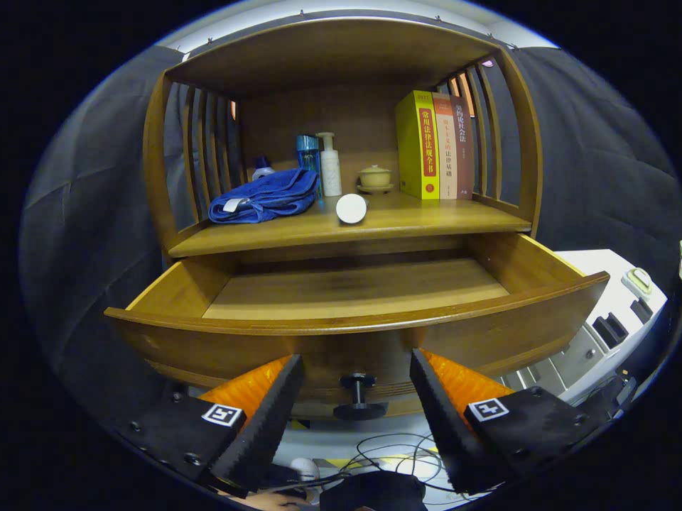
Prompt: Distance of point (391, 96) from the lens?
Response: 484 mm

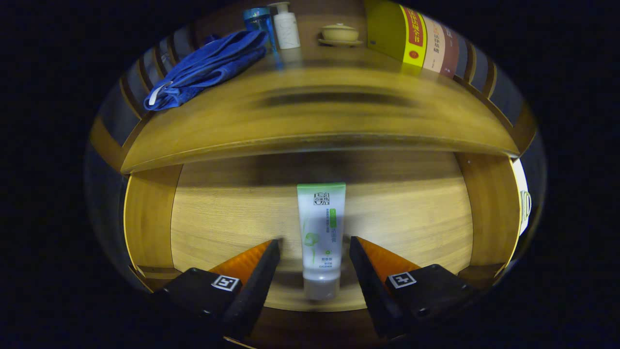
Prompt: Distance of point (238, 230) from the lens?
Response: 157 mm

